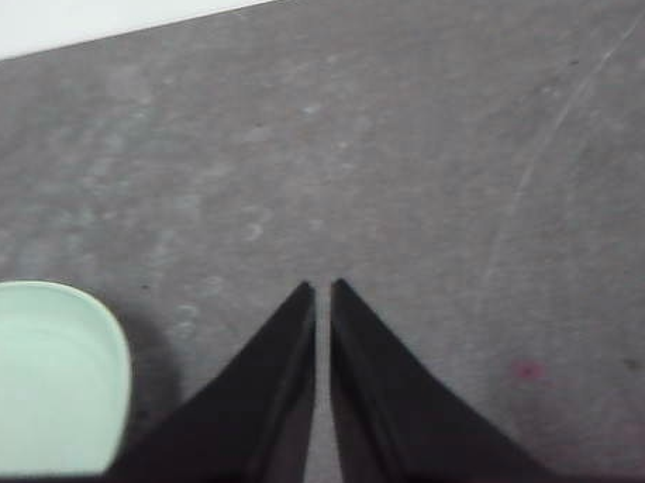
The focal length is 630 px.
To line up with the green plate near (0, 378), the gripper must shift left.
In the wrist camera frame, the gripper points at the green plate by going down.
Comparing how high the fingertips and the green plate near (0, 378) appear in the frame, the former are higher.
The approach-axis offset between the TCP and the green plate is 0.142 metres.
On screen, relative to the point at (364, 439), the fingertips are higher.
